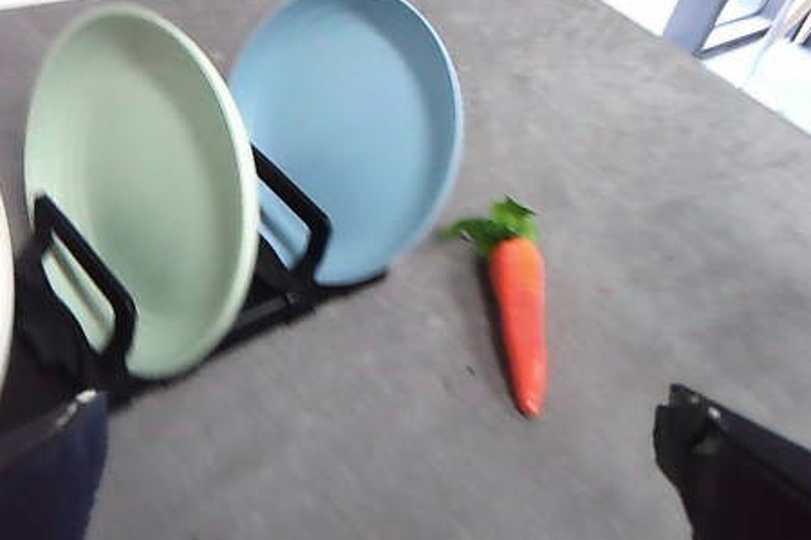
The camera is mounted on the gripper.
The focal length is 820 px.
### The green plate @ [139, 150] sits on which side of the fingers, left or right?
left

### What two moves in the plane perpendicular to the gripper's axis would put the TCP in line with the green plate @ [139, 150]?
145 mm left, 42 mm down

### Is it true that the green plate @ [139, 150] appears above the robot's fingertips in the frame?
yes

